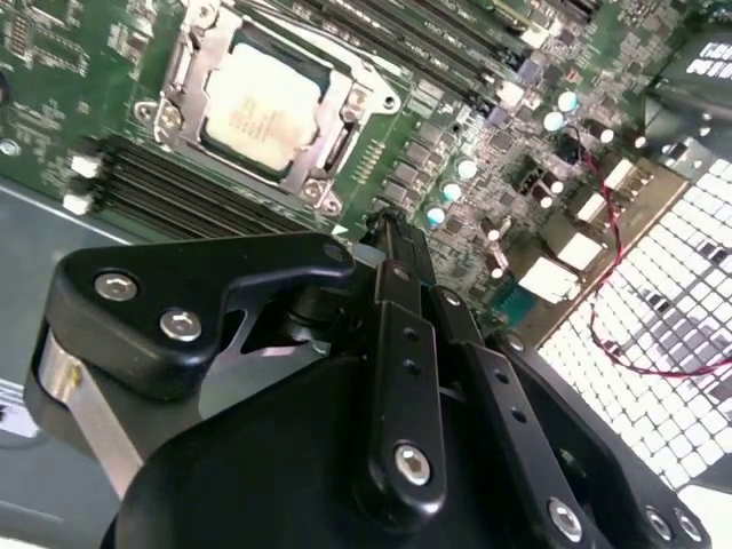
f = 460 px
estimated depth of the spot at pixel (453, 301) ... 5.0 inches
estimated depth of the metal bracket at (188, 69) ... 7.4 inches
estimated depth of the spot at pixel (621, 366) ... 6.8 inches
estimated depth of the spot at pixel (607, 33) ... 7.3 inches
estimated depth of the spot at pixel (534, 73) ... 7.0 inches
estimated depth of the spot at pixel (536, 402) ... 4.2 inches
